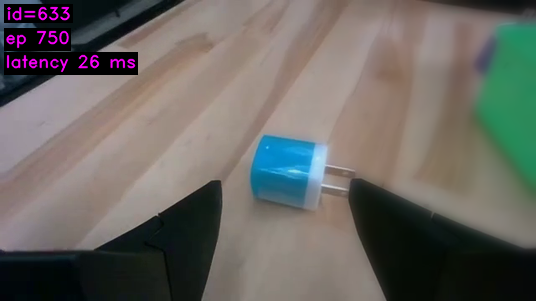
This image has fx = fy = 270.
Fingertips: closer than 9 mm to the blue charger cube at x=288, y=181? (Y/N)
N
